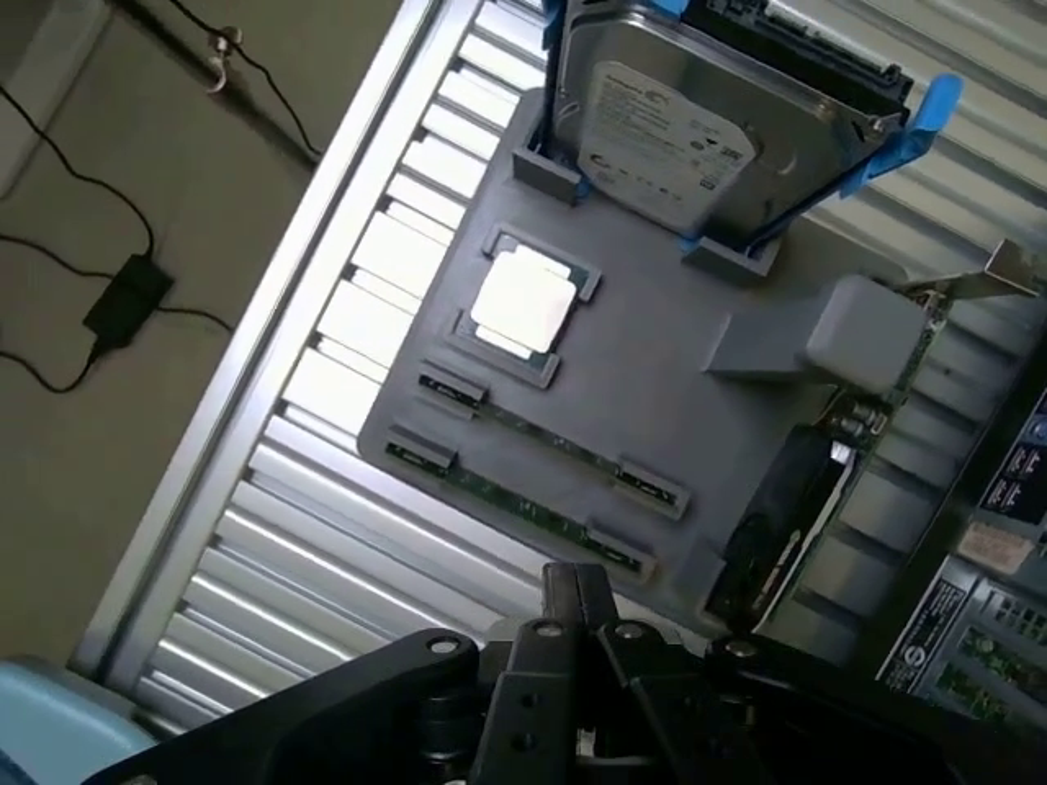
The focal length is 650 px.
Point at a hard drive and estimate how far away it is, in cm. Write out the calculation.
Location: (717, 118)
Endpoints: (560, 36), (843, 177)
Span in pixels = sqrt((843 - 560)^2 + (177 - 36)^2) = 316 px
Real span ≈ 10.0 cm
Distance = focal length * real span / span in pixels = 650 * 10.0 / 316 = 20.6 cm
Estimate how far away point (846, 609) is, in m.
0.338
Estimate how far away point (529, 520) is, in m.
0.329
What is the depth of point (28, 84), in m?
1.146
